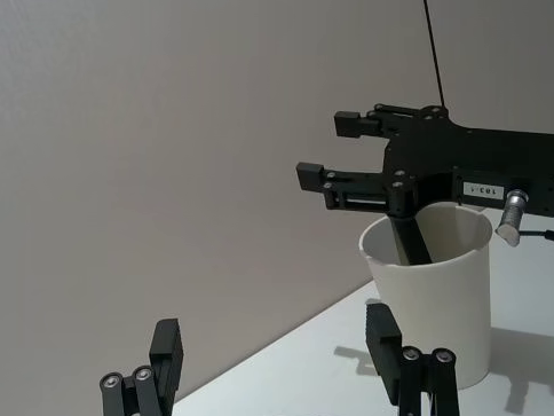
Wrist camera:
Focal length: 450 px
Measured from the camera, the farther of point 7,170 and point 485,49 is point 485,49.
Point 263,166 lies at roughly 39.8 cm from the camera.
The real-world distance between point 180,146 and point 20,7 is approximately 14.6 cm.
Point 357,338 has a depth from the camera of 42.7 cm.
The distance separating point 467,284 and point 485,49 is roughly 32.6 cm.
Of the two, point 180,146 and point 20,7, the farther is point 180,146.
A straight line from point 357,338 to point 7,170 would be 32.4 cm long.
